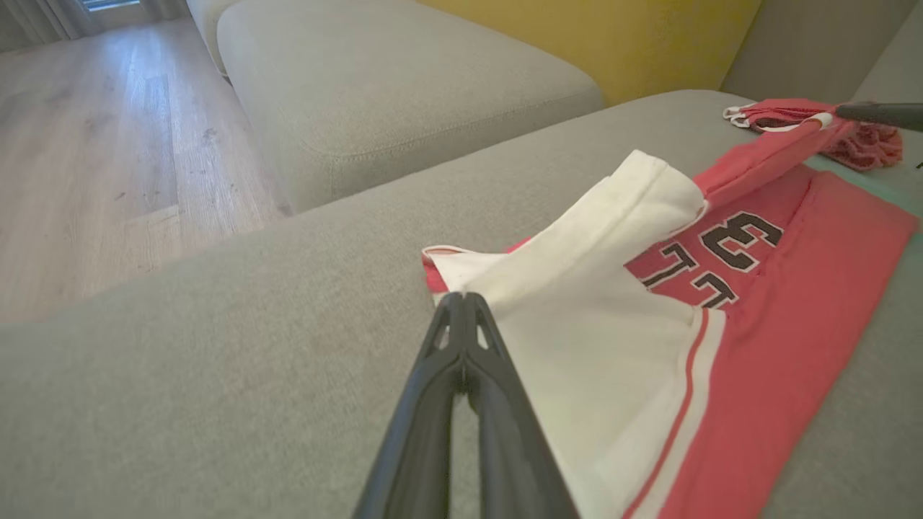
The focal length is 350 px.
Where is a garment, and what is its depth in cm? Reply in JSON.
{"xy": [683, 303], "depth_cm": 20.2}
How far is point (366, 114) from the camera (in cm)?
48.0
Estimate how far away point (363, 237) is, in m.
0.274
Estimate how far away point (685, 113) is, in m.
0.441
